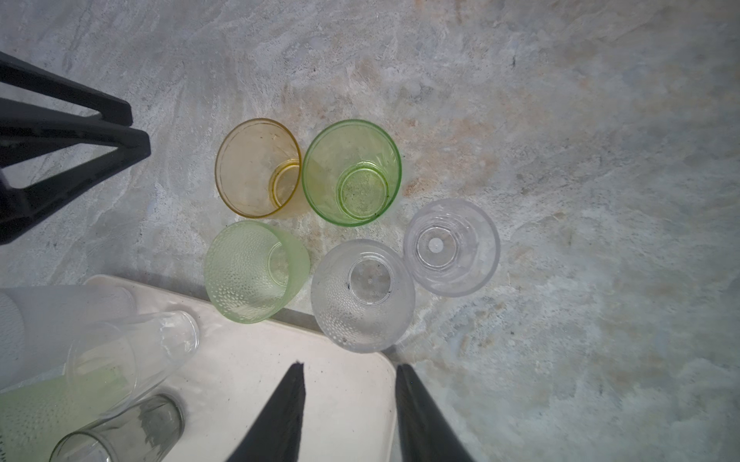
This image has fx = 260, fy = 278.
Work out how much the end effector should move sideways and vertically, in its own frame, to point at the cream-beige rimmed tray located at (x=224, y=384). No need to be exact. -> 5 in left, 7 in down.
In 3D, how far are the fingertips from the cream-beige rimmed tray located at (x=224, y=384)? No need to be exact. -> About 10 in.
